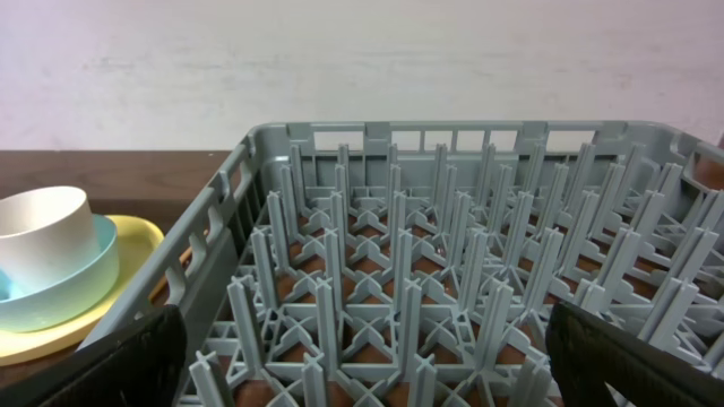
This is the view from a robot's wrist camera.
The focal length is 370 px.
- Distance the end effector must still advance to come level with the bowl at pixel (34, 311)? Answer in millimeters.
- Around 145 millimeters.
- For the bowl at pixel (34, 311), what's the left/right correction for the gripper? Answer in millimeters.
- Left 249 millimeters.
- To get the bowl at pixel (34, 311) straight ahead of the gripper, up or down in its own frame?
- Down.
